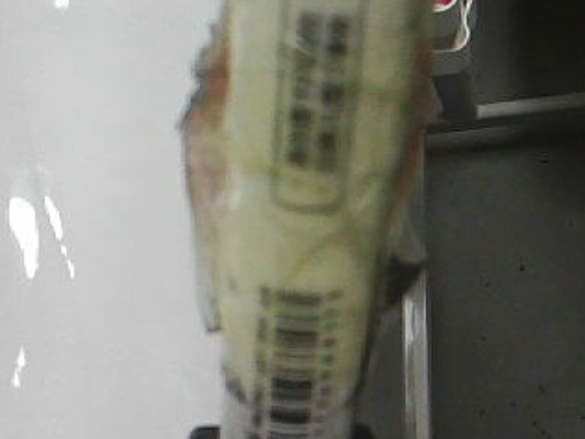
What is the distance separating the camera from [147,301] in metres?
0.271

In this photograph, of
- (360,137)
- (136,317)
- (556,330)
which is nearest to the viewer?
(360,137)

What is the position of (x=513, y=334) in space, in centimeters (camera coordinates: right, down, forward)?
(27.8, 14.5, 115.1)

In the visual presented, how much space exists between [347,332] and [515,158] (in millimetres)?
1192

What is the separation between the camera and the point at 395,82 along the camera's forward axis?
6.6 centimetres

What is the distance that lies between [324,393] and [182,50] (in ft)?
0.785

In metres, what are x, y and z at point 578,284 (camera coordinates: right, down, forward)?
(0.359, 0.082, 1.153)

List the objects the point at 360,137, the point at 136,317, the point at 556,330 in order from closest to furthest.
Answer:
the point at 360,137 < the point at 136,317 < the point at 556,330

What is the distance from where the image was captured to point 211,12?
31.2cm

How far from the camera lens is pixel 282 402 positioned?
0.080m

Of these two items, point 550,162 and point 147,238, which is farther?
point 550,162

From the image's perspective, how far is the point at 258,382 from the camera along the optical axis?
8.0 centimetres

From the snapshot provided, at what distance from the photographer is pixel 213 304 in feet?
0.266

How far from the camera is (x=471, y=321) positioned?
1.173 m

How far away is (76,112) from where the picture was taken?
27.9 centimetres

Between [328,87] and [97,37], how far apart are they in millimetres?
239

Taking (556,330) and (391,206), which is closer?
(391,206)

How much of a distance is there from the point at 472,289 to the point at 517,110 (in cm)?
24.2

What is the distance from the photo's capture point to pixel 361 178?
2.73 inches

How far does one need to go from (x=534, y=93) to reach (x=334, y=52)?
123.6cm

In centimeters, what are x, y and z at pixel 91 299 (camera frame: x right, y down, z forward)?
(-5.8, 2.3, 26.3)

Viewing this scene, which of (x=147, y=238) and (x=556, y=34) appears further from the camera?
(x=556, y=34)

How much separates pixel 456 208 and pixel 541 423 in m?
0.299
